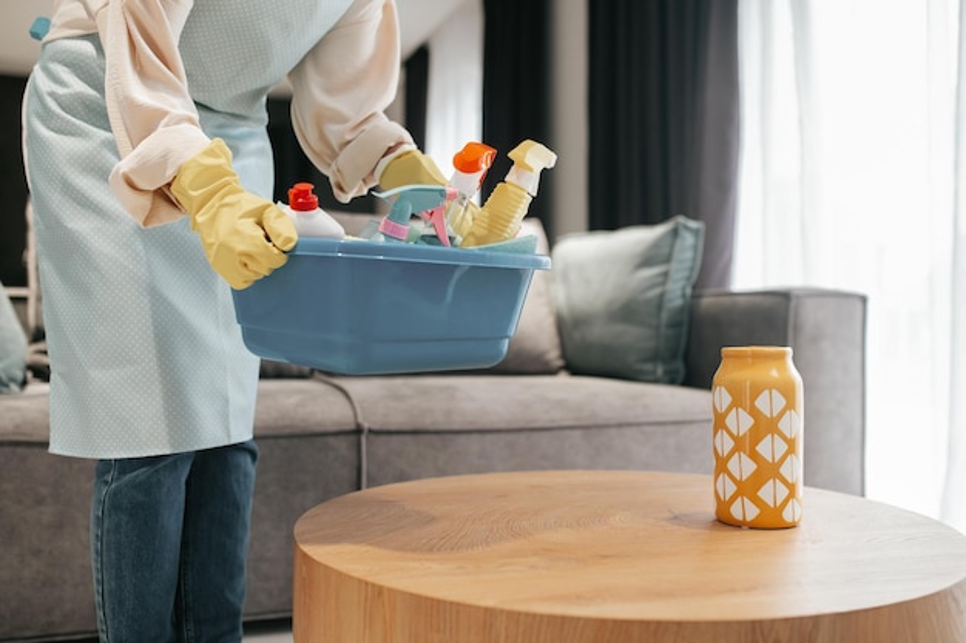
Give the 3D distance separating the orange ceramic jar at (758, 438) and the yellow rubber glove at (232, 218). Answer in m. Leave out the unit.
=> 0.72
Given 1.2 m, is the cleaning bottle at (511, 196) nearer the camera than that?
=> No.
what depth is the white bottle with red cap at (310, 215) at
Answer in m. Leave out the unit.
=> 1.83
